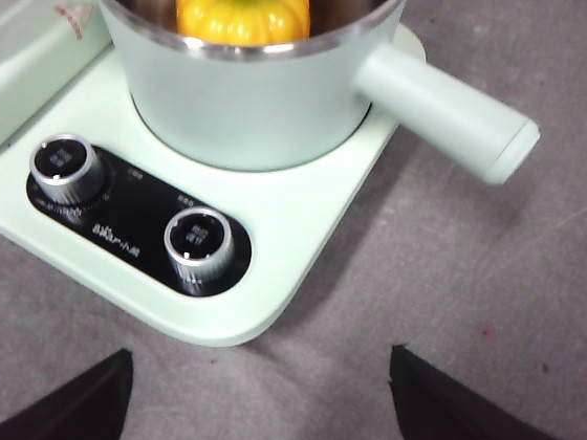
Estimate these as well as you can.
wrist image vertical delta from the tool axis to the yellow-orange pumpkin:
0.10 meters up
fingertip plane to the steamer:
0.13 meters
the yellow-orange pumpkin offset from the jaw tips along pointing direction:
0.18 meters
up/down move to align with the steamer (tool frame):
0.06 meters up
